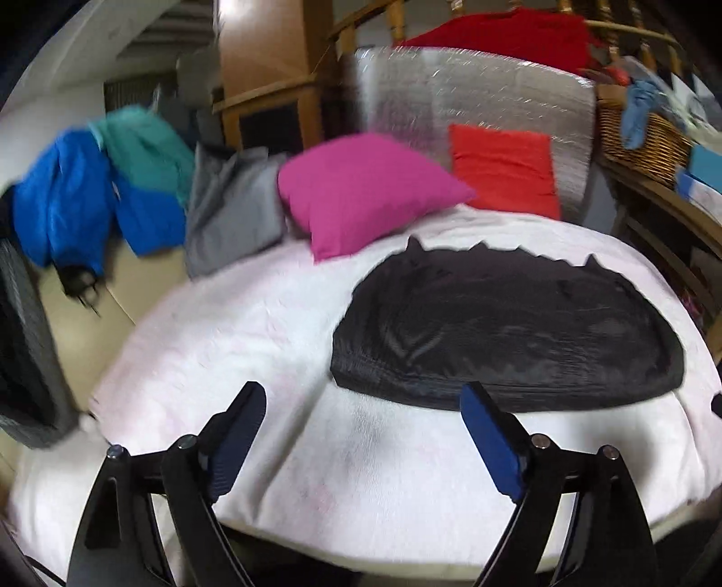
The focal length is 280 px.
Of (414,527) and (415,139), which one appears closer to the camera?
(414,527)

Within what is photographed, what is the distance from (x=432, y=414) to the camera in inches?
10.46

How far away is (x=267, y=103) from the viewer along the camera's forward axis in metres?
0.744

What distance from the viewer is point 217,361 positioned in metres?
0.353

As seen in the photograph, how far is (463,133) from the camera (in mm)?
812

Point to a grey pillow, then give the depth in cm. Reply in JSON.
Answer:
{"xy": [231, 208], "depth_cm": 60.5}

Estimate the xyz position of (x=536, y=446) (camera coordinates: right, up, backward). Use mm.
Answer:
(53, -42, -64)

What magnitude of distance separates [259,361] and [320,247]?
0.281m

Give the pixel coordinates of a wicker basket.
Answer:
[662, 151]

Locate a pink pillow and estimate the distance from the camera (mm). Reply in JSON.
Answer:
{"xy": [365, 189], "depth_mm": 537}

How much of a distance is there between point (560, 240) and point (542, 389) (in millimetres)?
535

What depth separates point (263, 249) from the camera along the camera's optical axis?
1.960ft

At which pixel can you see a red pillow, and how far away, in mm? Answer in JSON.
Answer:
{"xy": [504, 169], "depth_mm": 756}

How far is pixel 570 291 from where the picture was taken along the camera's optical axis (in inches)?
11.89

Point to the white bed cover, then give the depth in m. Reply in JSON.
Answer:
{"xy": [252, 334], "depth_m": 0.389}

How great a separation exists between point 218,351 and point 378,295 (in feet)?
0.813

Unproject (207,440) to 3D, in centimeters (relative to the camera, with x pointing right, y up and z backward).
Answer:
(-4.7, -4.0, -6.9)

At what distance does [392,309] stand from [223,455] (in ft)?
0.870

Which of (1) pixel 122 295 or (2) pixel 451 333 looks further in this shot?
(1) pixel 122 295

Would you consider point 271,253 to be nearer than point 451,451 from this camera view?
No

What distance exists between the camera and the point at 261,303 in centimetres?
44.9

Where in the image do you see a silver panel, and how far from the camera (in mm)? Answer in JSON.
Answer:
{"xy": [474, 89], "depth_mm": 713}

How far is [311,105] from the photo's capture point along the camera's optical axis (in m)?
0.743
